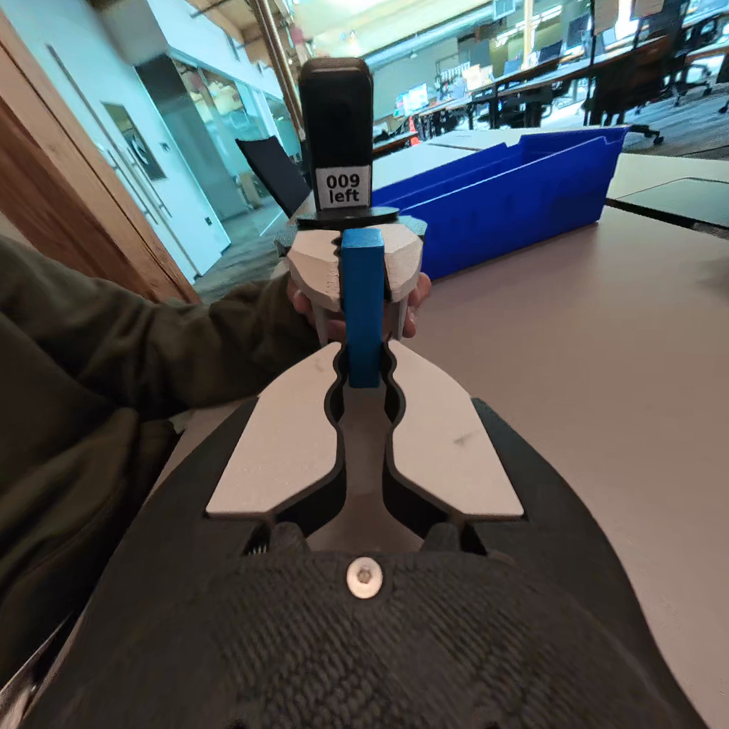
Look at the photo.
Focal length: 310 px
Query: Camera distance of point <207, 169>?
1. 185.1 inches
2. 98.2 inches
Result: 1
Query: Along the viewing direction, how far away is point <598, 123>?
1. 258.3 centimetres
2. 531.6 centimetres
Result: 1
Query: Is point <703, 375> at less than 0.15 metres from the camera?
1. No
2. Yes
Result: 1
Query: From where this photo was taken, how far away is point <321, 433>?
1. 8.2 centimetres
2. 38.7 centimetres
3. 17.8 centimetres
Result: 1
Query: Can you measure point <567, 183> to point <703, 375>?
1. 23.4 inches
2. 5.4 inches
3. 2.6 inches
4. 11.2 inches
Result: 4
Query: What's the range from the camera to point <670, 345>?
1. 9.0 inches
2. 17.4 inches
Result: 1
